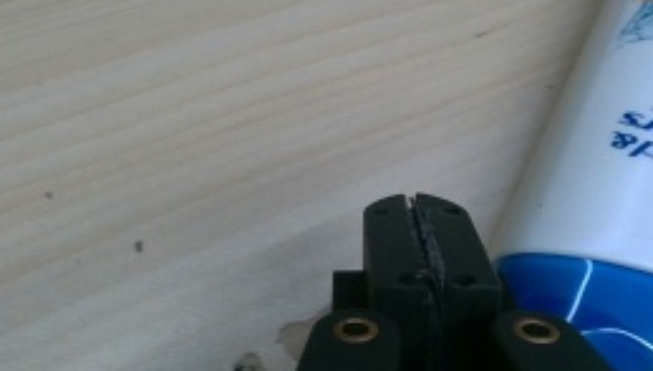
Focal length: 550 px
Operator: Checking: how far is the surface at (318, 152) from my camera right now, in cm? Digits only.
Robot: 14.1
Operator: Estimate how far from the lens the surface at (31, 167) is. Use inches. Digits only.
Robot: 5.3
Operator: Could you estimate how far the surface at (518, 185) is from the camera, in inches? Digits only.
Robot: 5.4
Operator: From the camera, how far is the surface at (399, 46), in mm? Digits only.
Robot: 161
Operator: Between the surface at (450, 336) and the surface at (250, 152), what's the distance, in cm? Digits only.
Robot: 7.9
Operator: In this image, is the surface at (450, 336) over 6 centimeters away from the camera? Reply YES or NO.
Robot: YES
